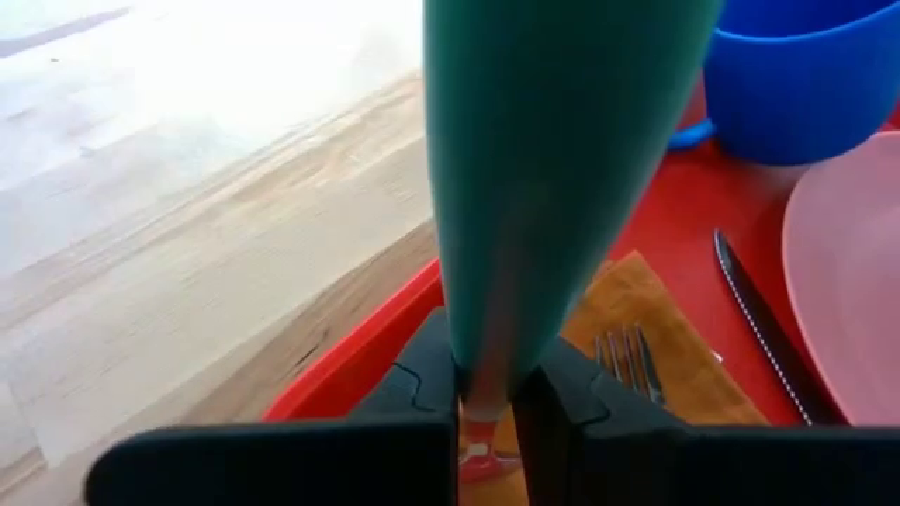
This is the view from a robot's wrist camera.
Query: fingers to the brown napkin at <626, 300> how far
[a] 0.163 meters
[b] 0.107 meters
[c] 0.248 meters
Result: [b]
Query: fingers to the pink plate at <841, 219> how far
[a] 0.255 meters
[b] 0.981 meters
[c] 0.500 meters
Result: [a]
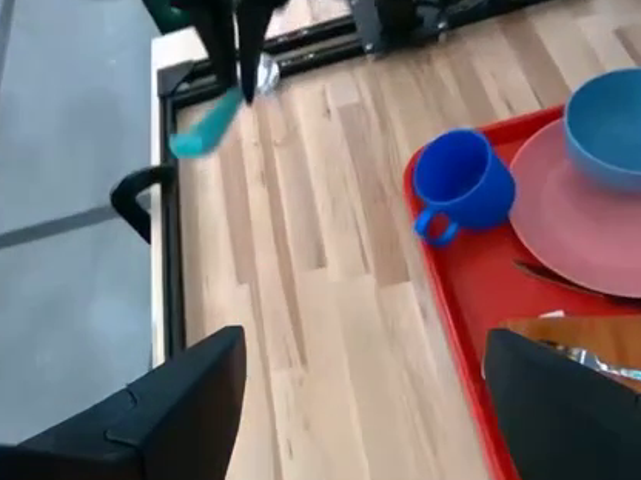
Query: fingers to the teal handle at <193, 142> how far
[a] 0.328 meters
[b] 0.195 meters
[c] 0.116 meters
[d] 0.552 meters
Result: [b]
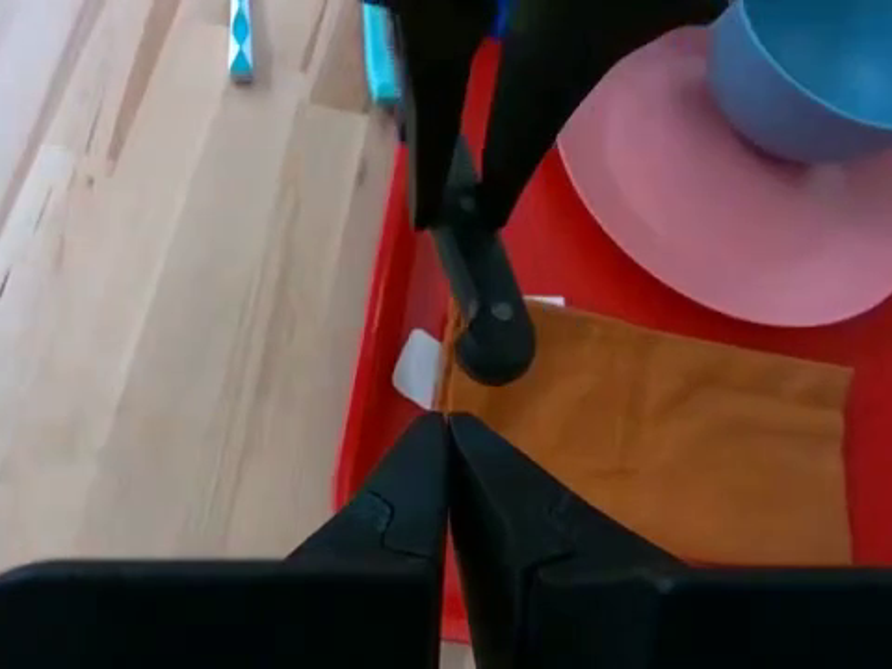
Query: fingers to the pink plate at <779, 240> how far
[a] 0.169 meters
[b] 0.362 meters
Result: [b]
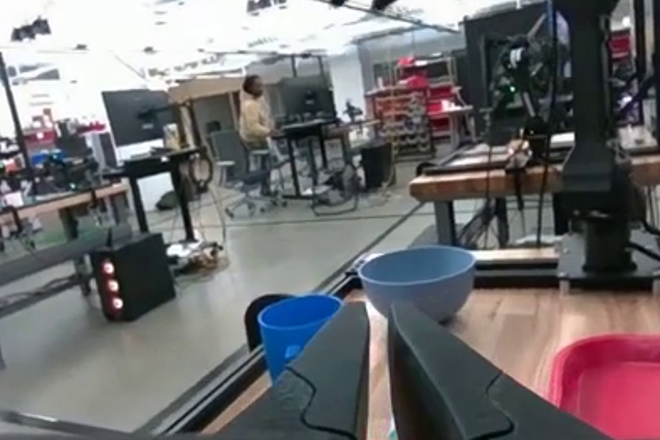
Query: fingers to the blue cup at <284, 338> how far
[a] 1.444 meters
[b] 0.419 meters
[c] 0.778 meters
Result: [b]
